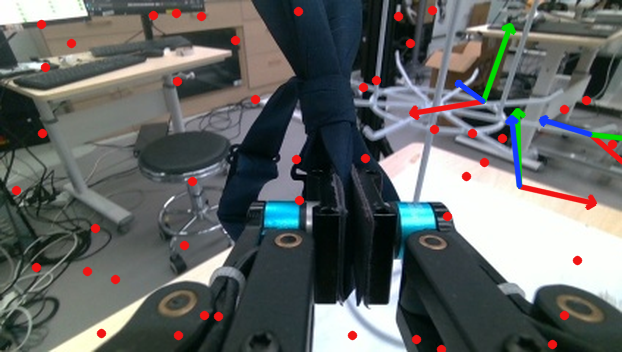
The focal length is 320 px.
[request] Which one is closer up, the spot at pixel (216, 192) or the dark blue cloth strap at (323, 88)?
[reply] the dark blue cloth strap at (323, 88)
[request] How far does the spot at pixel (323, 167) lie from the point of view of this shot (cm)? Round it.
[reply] 12 centimeters
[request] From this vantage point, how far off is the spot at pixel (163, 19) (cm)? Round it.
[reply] 210 centimeters
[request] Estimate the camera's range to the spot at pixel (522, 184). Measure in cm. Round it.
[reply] 55 centimeters
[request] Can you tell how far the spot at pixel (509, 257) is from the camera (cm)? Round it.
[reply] 39 centimeters
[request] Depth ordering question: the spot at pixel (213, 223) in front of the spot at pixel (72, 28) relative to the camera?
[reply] yes
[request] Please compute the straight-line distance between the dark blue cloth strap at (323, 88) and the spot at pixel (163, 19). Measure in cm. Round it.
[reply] 244 centimeters
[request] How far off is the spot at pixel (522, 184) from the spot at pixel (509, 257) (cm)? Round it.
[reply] 22 centimeters
